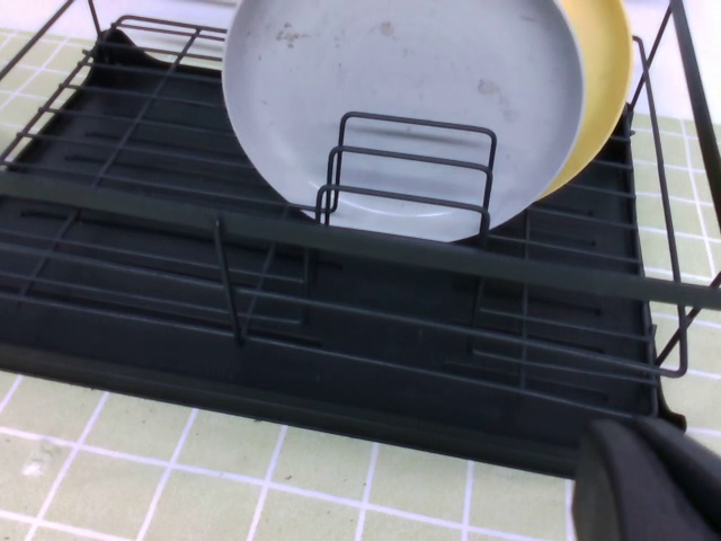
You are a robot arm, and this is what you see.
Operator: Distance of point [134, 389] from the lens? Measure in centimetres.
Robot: 34.3 centimetres
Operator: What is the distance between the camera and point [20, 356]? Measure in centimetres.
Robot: 34.5 centimetres
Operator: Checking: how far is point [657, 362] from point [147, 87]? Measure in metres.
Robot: 0.387 metres
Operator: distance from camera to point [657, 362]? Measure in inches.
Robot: 14.0 inches
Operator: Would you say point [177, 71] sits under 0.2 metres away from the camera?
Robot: No
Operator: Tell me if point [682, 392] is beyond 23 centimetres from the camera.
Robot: Yes
